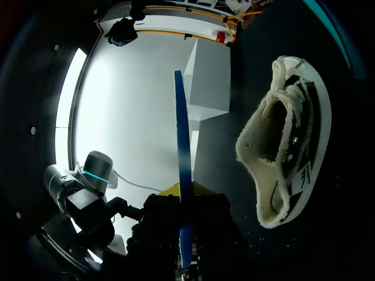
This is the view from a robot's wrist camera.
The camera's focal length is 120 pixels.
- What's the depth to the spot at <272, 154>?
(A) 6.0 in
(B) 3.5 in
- A
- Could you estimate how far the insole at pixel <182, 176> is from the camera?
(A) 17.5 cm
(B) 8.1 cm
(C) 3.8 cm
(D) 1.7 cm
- B
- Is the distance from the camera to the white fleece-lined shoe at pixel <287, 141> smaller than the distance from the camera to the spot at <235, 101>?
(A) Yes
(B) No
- A
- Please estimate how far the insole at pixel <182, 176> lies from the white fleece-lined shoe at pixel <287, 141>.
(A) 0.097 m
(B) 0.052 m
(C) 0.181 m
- A
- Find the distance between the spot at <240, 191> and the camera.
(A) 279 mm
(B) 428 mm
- A
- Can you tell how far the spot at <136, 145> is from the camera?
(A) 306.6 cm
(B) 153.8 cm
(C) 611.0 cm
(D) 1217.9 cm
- B
